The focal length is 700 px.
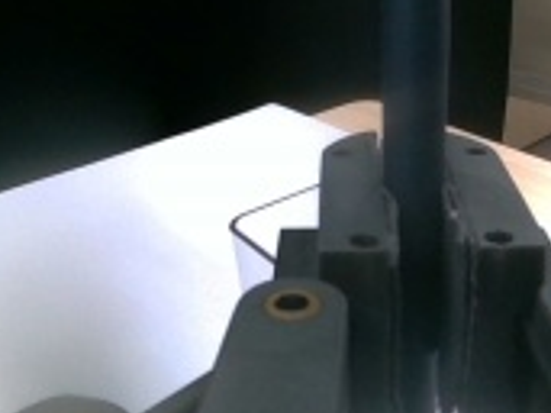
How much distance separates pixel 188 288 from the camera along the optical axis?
37.1 centimetres

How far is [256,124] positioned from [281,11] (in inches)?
20.20

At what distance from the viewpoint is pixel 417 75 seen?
0.227 feet

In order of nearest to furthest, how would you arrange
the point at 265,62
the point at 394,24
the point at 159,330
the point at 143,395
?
the point at 394,24 → the point at 143,395 → the point at 159,330 → the point at 265,62

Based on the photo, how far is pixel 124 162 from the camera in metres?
0.529

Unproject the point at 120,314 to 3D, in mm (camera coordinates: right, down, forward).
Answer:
(-75, 52, 357)

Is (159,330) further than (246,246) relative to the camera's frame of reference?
Yes

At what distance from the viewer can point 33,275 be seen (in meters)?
0.401

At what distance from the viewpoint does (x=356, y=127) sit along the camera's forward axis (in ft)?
1.883

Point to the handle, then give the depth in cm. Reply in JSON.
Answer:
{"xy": [410, 166], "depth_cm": 7.3}

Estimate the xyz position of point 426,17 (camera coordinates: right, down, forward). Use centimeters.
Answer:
(1.5, -1.9, 6.8)

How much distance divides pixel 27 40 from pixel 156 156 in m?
0.423

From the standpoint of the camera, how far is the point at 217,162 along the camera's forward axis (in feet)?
1.668

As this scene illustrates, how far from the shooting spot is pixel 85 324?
35.4 centimetres

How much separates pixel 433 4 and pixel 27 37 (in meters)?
0.873

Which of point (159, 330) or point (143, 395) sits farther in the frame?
point (159, 330)

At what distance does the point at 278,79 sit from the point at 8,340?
765 millimetres

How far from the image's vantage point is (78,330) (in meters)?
0.351
